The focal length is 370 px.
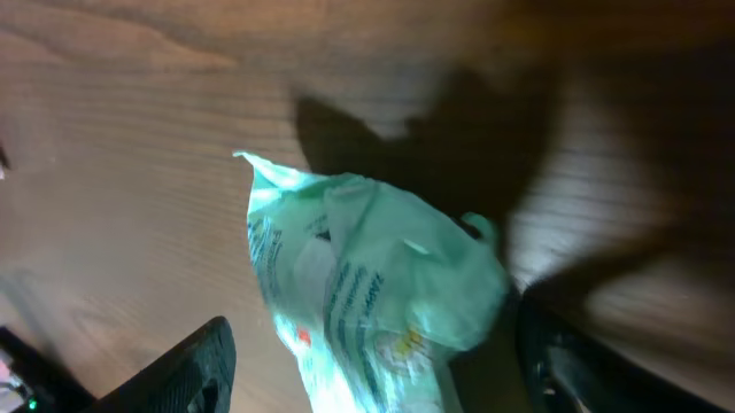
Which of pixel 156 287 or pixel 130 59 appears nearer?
pixel 130 59

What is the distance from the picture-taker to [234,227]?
0.487ft

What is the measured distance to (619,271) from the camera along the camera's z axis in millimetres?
81

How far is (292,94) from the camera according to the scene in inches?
4.21

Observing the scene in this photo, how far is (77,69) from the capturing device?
0.526 ft

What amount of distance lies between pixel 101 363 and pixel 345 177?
0.387 meters

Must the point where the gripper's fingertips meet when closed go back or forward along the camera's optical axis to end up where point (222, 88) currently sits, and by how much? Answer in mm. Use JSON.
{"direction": "forward", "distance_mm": 26}

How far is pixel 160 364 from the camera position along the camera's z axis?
0.231 ft

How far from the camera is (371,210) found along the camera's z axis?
83 mm

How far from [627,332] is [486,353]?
0.113ft

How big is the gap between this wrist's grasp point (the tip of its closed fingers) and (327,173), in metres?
0.049

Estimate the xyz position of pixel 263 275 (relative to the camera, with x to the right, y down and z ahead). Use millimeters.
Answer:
(-26, 18, 95)

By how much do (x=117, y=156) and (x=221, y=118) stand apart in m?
0.082

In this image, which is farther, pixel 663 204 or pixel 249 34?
pixel 249 34

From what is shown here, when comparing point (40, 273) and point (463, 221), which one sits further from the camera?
point (40, 273)

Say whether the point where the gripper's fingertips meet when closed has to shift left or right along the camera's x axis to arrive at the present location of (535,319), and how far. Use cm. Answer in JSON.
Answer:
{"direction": "right", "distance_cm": 3.9}

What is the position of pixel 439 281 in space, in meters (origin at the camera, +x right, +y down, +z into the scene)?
(0.015, 0.015, 0.075)

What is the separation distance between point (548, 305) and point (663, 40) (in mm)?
61

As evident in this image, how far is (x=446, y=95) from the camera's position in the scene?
85 mm

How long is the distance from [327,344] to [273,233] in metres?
0.030

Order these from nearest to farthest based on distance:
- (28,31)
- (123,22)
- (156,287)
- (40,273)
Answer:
1. (123,22)
2. (28,31)
3. (156,287)
4. (40,273)

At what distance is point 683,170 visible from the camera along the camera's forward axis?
6.8cm

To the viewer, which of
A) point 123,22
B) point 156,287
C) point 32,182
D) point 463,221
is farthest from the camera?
point 32,182

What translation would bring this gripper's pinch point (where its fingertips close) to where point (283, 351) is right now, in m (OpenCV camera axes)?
(-0.037, 0.032, 0.074)

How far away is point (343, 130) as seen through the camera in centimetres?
10.3

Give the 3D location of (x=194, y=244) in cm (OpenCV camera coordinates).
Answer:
(-7.8, 1.8, 17.0)
